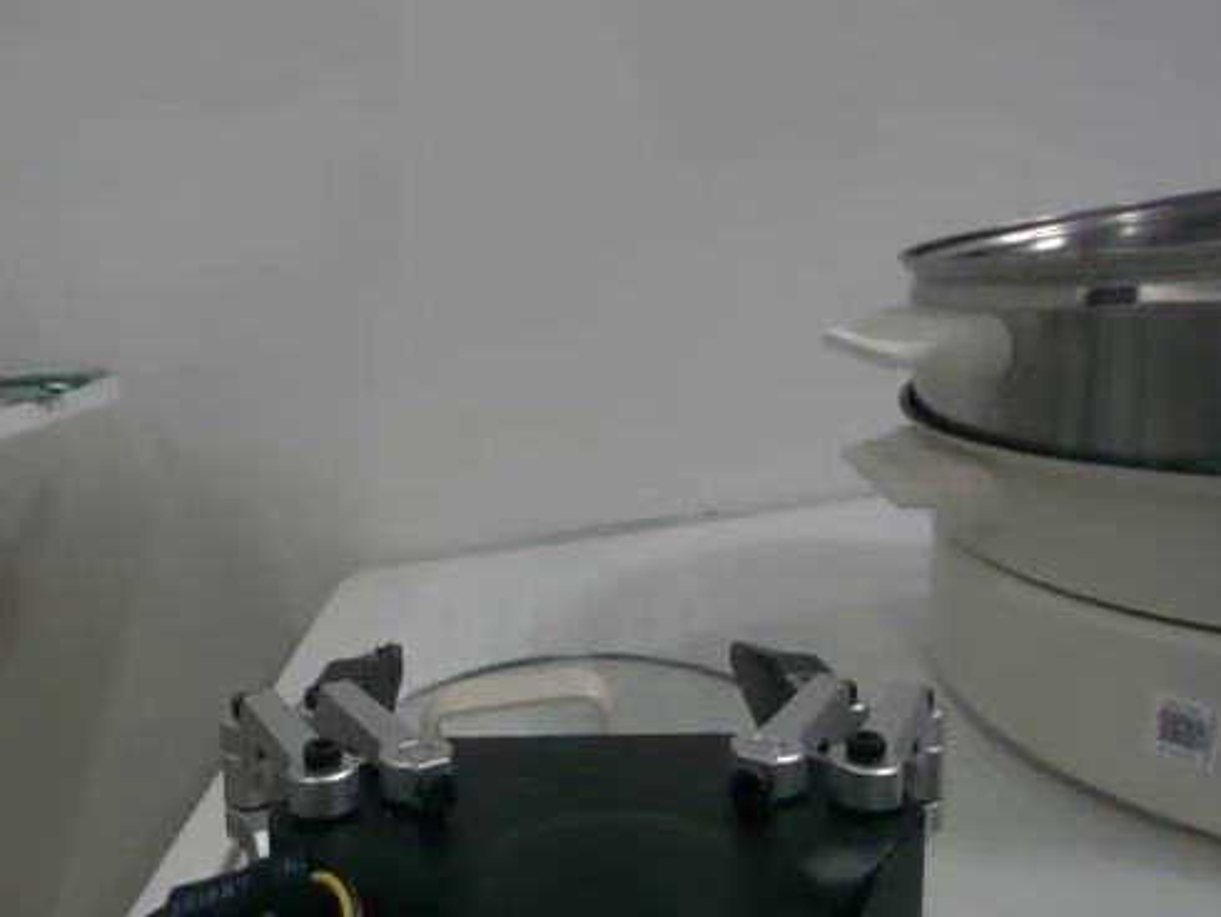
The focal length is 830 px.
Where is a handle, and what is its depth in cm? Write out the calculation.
Pixel: (948, 345)
Edge pixels: (823, 332), (1009, 353)
Apparent size = √((1009 - 823)² + (353 - 332)²) = 187 px
True size ≈ 7.7 cm
Depth = focal length × true size / apparent size = 830 × 7.7 / 187 = 34.2 cm
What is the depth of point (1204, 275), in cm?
24.5
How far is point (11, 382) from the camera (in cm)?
53.9
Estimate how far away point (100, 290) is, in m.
0.70
